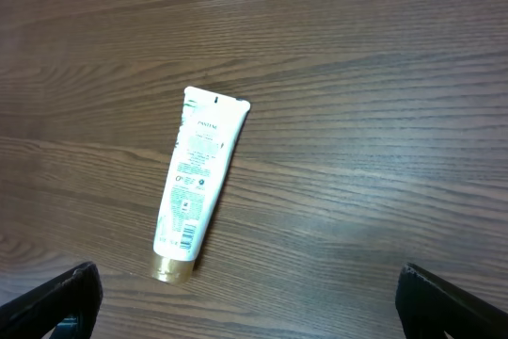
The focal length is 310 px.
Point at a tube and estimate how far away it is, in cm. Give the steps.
Position in the image: (214, 116)
Endpoints: (169, 282), (218, 94)
Span in the image = √((218 - 169)² + (282 - 94)²) = 194 px
Physical span ≈ 21.5 cm
Distance = focal length × physical span / span in the image = 310 × 21.5 / 194 = 34.4 cm
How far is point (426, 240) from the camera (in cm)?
27.5
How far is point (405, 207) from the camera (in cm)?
28.4
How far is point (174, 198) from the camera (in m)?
0.331
